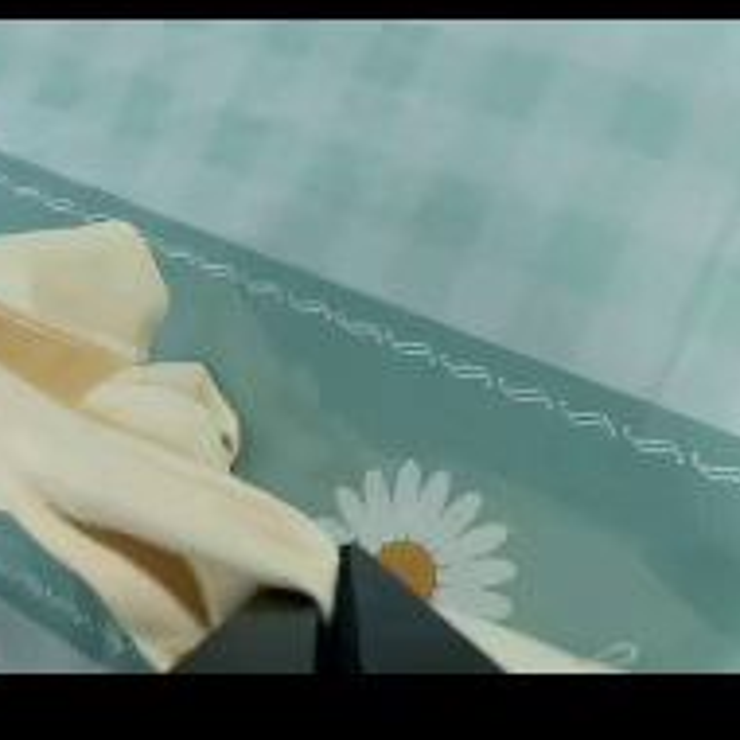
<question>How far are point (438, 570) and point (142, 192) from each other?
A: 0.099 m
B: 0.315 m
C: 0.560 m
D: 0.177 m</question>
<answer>B</answer>
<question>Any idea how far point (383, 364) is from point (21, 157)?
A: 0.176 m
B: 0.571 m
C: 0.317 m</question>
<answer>C</answer>
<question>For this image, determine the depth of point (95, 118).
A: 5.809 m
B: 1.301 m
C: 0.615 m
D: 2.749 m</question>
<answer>C</answer>
